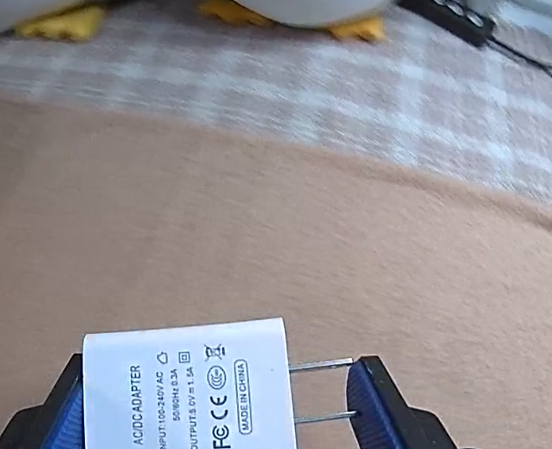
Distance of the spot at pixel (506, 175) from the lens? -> 21.5 centimeters
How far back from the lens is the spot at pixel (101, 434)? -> 9.4 centimeters
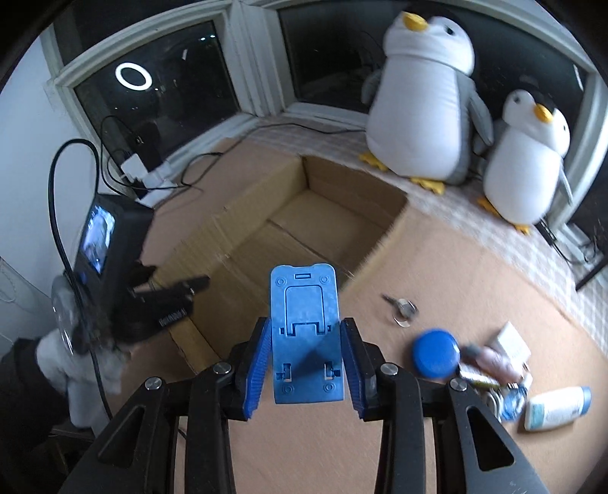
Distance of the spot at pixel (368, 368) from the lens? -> 7.8 centimeters
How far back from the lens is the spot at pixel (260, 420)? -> 18.9 centimeters
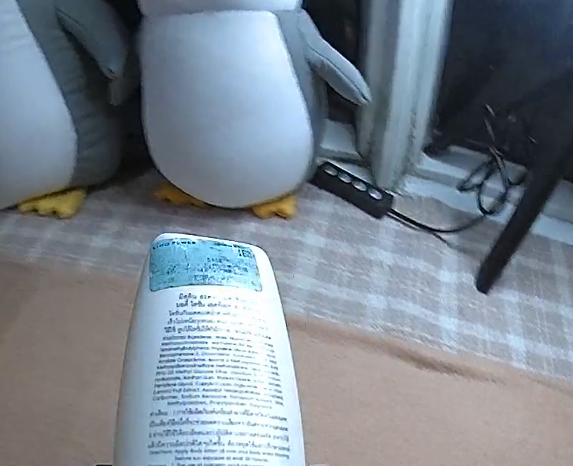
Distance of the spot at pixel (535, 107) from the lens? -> 28.0 centimeters
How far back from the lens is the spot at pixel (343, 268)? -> 31.1 centimeters
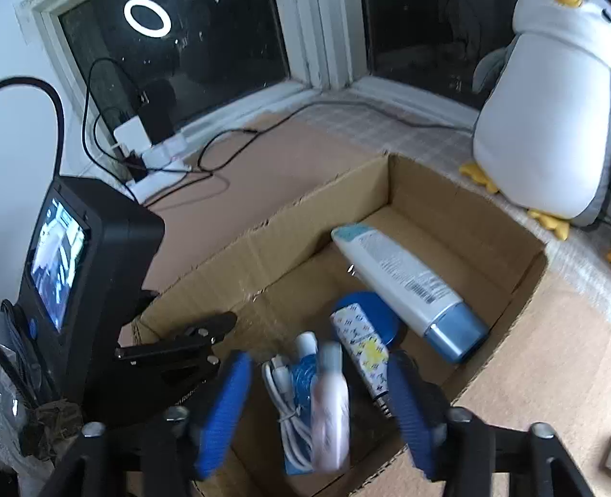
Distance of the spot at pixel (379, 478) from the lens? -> 14.5 centimeters
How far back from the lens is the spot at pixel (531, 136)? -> 21.3 centimeters
